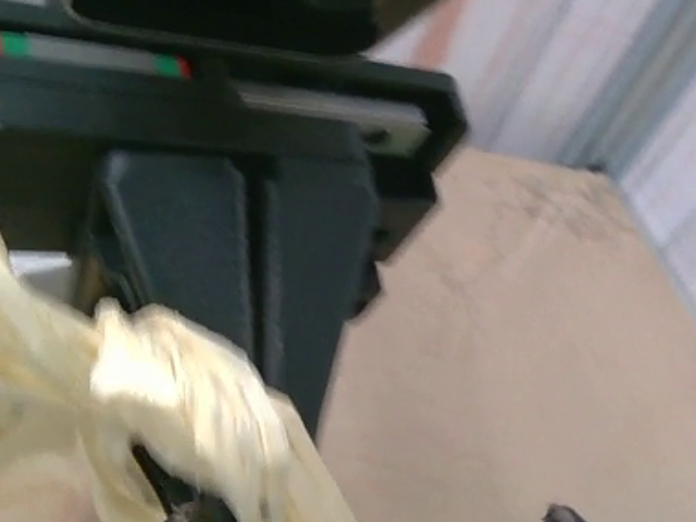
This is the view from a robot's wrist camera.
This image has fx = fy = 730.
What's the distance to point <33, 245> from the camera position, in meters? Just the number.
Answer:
0.142
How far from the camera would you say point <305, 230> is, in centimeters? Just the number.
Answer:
11.9
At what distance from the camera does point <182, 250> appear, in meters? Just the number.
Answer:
0.111
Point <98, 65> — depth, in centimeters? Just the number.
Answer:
11.7
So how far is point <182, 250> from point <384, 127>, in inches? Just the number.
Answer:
2.2
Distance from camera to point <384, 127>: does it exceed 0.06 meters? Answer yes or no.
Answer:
yes
